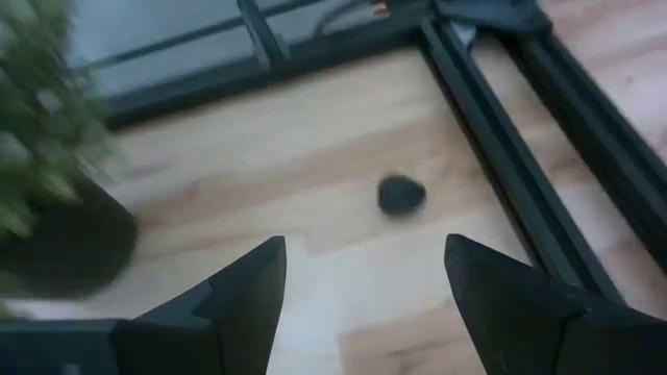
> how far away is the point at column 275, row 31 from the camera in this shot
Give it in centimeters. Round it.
24
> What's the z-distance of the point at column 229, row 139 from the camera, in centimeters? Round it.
24
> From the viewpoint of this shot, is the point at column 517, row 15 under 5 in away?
No
